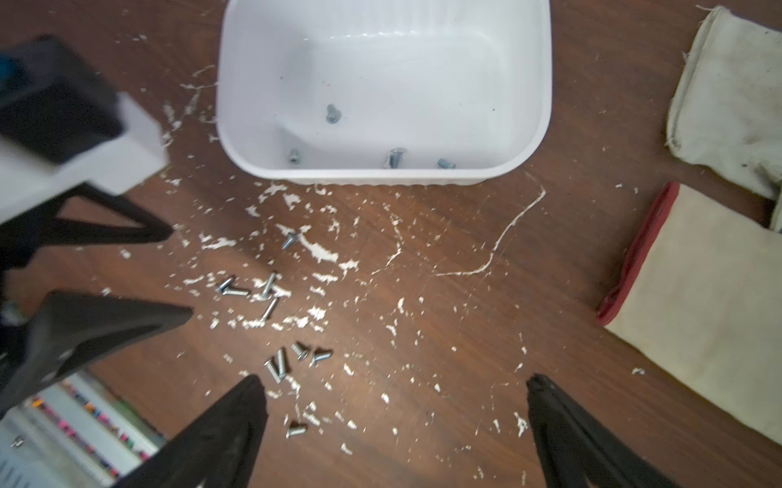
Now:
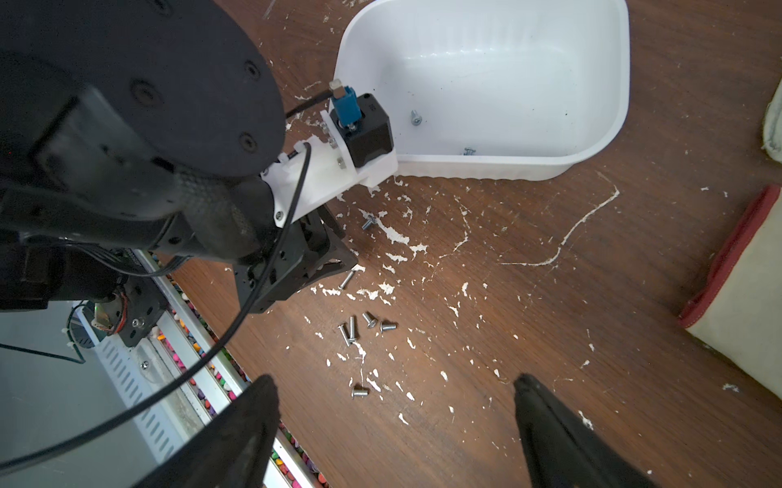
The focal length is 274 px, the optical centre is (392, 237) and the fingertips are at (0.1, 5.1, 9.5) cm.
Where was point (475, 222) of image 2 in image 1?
[408, 232]
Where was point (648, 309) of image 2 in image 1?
[572, 307]
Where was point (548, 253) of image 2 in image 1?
[481, 260]
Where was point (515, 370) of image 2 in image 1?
[455, 382]
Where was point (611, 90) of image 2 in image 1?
[535, 90]
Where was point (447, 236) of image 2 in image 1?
[379, 250]
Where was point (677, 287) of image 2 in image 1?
[596, 284]
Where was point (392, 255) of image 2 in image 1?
[320, 275]
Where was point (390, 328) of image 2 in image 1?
[324, 357]
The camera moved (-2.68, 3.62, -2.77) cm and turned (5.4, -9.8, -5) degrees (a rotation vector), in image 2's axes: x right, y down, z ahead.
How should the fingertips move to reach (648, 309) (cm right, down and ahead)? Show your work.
Same point in image 1: (572, 307)
Lens distortion: small
Without the rotation = (572, 307) rotated by (-5.4, 9.8, 5) degrees = (647, 369)
Disparity in y = 369 - 309 = 60 px
Pixels from centre = 369 - 237 = 132 px
Depth = (focal length * move down - pixels from centre * move ahead) / disparity = (274 * 3.62 - 132 * (-2.77)) / 60 = (991.88 - (-365.64)) / 60 = 1357.52 / 60 = 22.6 cm
Right of the camera ~ 21.1 cm
Down from the camera ~ 5.7 cm
From the fingertips = (right, down, depth) - fingertips = (21.1, 5.7, 22.6) - (0.1, 5.1, 9.5) = (21.0, 0.6, 13.1) cm
Between the fingers? no
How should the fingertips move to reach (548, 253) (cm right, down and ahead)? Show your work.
Same point in image 1: (481, 260)
Lens distortion: small
Without the rotation = (481, 260) rotated by (-5.4, 9.8, 5) degrees = (534, 300)
Disparity in y = 300 - 253 = 47 px
Pixels from centre = 300 - 237 = 63 px
Depth = (focal length * move down - pixels from centre * move ahead) / disparity = (274 * 3.62 - 63 * (-2.77)) / 47 = (991.88 - (-174.51)) / 47 = 1166.39 / 47 = 24.8 cm
Right of the camera = (x - centre x) * depth / focal length = (548 - 392) * 24.8 / 274 = 14.1 cm
Down from the camera = (y - centre y) * depth / focal length = (253 - 237) * 24.8 / 274 = 1.4 cm
From the fingertips = (right, down, depth) - fingertips = (14.1, 1.4, 24.8) - (0.1, 5.1, 9.5) = (14.0, -3.7, 15.3) cm
Between the fingers? no
